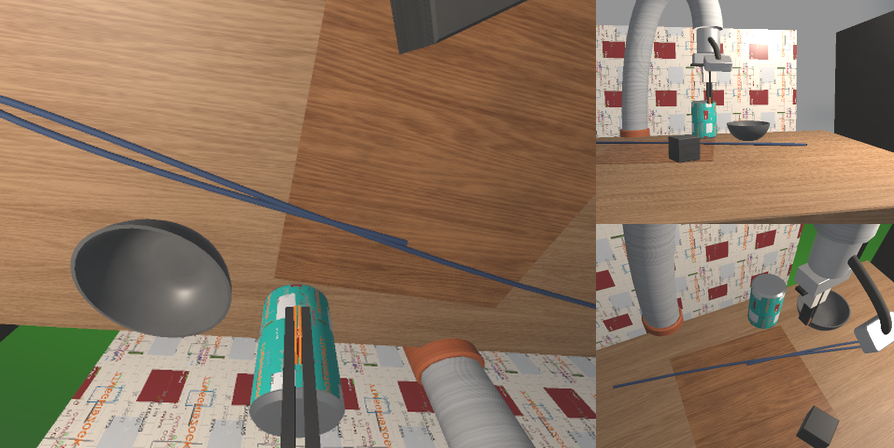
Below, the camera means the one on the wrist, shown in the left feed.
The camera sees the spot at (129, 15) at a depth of 147 mm.
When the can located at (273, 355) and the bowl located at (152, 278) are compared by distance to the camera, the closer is the can.
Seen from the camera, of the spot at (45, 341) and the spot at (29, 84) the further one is the spot at (45, 341).
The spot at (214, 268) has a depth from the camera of 238 mm.
